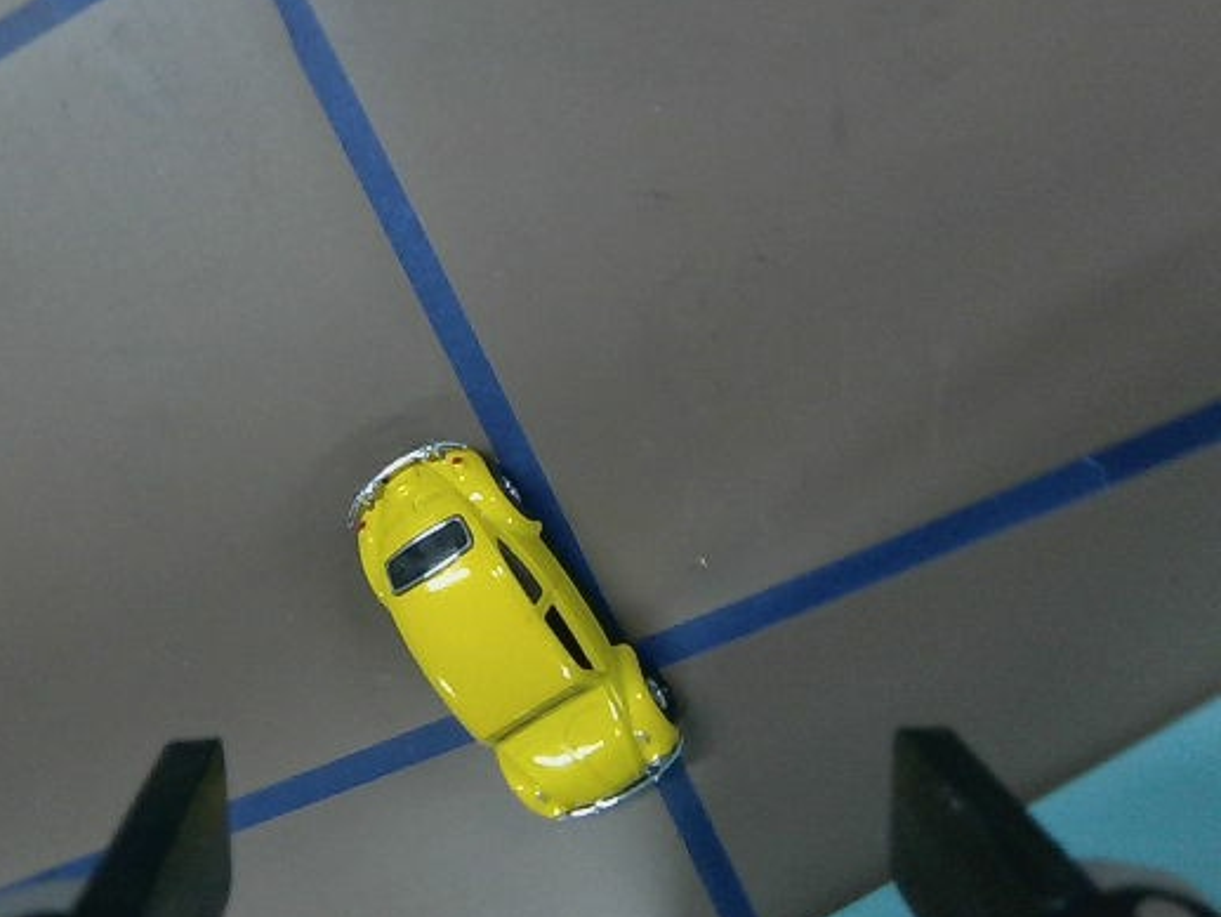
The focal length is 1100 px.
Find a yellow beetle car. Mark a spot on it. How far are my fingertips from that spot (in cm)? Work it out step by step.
Where the fingertips would meet: pixel (552, 757), depth ≈ 16.0 cm
Yellow beetle car: pixel (491, 611), depth ≈ 27.9 cm
Ahead = object depth - fingertip depth = 27.9 - 16.0 = 11.9 cm
Right of the fingertips ≈ -0.7 cm
Down from the fingertips ≈ 0.6 cm
Total distance = sqrt(ahead^2 + right^2 + down^2) = sqrt(11.9^2 + (-0.7)^2 + 0.6^2) = 11.9 cm
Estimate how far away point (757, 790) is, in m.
0.307
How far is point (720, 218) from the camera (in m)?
0.289
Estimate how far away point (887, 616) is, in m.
0.295
